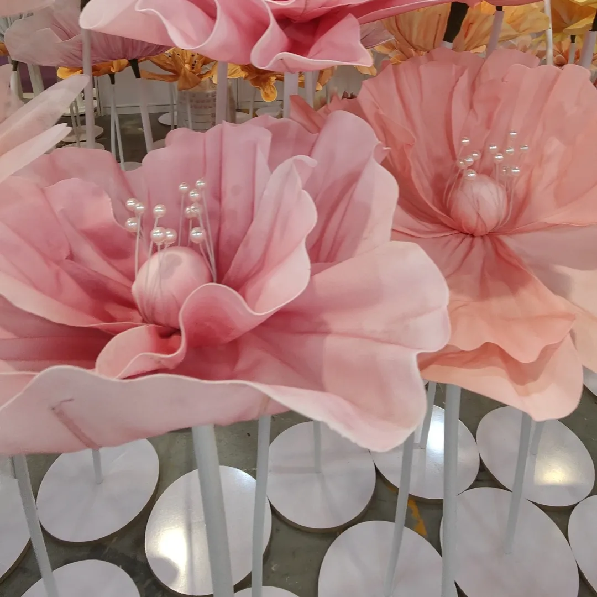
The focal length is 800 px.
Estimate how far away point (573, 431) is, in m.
2.52
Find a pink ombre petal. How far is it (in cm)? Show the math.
Location: (514, 377)
Edge pixels: (419, 364), (582, 386)
Apparent size = √((582 - 419)² + (386 - 364)²) = 164 px
Physical size ≈ 24.7 cm
Depth = focal length · physical size / apparent size = 800 · 24.7 / 164 = 120.5 cm
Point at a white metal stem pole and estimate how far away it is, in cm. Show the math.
Location: (517, 483)
Edge pixels: (508, 553), (527, 415)
Apparent size = √((527 - 508)² + (553 - 415)²) = 139 px
Physical size ≈ 35.0 cm
Depth = focal length · physical size / apparent size = 800 · 35.0 / 139 = 201.4 cm
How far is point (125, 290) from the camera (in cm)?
121.2
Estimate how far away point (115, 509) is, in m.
2.24
